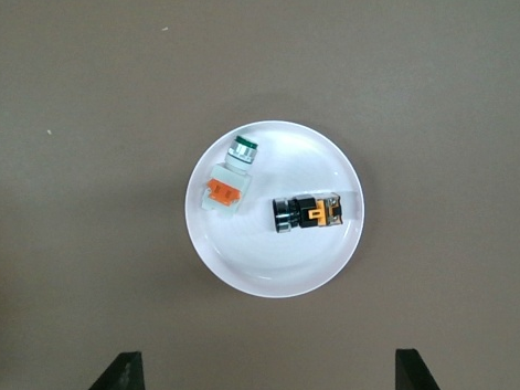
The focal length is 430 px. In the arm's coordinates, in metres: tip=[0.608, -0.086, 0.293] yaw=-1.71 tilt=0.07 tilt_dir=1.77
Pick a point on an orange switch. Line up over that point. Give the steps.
Orange switch: pixel (310, 214)
Spot straight below the gripper: (302, 225)
Error right in the image ≈ 0.009 m
Error up in the image ≈ 0.011 m
Image right, in the arm's axes = (cos(yaw), sin(yaw)) = (cos(-1.71), sin(-1.71)) = (-0.139, -0.990)
Image up, in the arm's axes = (-sin(yaw), cos(yaw)) = (0.990, -0.139)
Move = error right × image right + error up × image up = 0.009 × (-0.139, -0.990) + 0.011 × (0.990, -0.139) = (0.010, -0.010) m
Goal = tip + move = (0.608, -0.086) + (0.010, -0.010) = (0.618, -0.096) m
Length of the move = √(0.010² + (-0.010)²) = 0.014 m
Lined up to begin with (within 0.02 m)? 0.014 < 0.02, so yes
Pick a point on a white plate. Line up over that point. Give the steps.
White plate: pixel (274, 266)
Spot straight below the gripper: (302, 225)
Error right in the image ≈ -0.032 m
Error up in the image ≈ -0.052 m
Image right, in the arm's axes = (cos(yaw), sin(yaw)) = (cos(-1.71), sin(-1.71)) = (-0.139, -0.990)
Image up, in the arm's axes = (-sin(yaw), cos(yaw)) = (0.990, -0.139)
Move = error right × image right + error up × image up = -0.032 × (-0.139, -0.990) + (-0.052) × (0.990, -0.139) = (-0.047, 0.039) m
Goal = tip + move = (0.608, -0.086) + (-0.047, 0.039) = (0.561, -0.047) m
Length of the move = √((-0.047)² + 0.039²) = 0.061 m
Lined up to begin with (within 0.02 m)? 0.061 ≥ 0.02, so no
